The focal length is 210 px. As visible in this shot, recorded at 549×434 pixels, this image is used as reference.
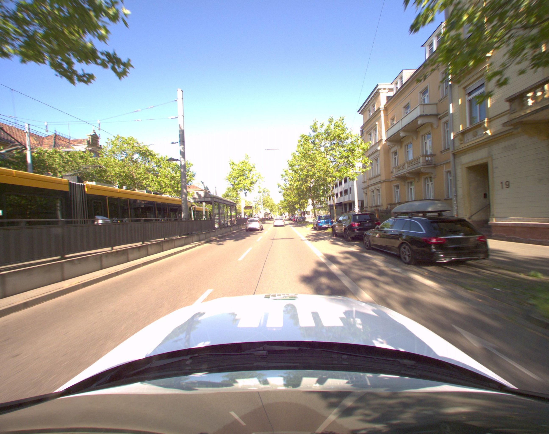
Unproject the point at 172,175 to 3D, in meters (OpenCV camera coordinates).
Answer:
(-15.69, -5.85, 30.59)

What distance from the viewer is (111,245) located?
6271 millimetres

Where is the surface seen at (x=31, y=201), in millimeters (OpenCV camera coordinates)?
(-11081, -619, 9236)

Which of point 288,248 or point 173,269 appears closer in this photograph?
point 173,269

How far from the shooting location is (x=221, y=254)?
8.63m

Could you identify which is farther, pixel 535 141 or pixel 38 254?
pixel 535 141

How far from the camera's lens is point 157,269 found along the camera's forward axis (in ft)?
20.4

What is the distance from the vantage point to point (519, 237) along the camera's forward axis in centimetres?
834

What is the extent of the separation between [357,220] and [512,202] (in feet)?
20.0

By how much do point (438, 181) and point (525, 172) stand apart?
1047 cm

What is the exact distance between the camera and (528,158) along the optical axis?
7.93 meters

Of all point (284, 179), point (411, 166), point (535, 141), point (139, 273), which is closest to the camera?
point (139, 273)

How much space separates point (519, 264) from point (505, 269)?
60cm

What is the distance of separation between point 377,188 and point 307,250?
73.7 feet

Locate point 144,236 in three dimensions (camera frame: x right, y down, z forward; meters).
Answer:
(-5.12, 0.77, 7.86)

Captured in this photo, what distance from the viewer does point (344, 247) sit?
9.80m

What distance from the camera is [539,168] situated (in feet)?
24.9

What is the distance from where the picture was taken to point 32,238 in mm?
4335

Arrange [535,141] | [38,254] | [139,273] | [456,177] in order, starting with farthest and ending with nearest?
[456,177]
[535,141]
[139,273]
[38,254]

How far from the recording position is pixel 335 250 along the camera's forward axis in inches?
353

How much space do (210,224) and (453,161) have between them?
15.5 metres

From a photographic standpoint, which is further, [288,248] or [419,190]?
[419,190]

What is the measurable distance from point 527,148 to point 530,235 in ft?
11.0
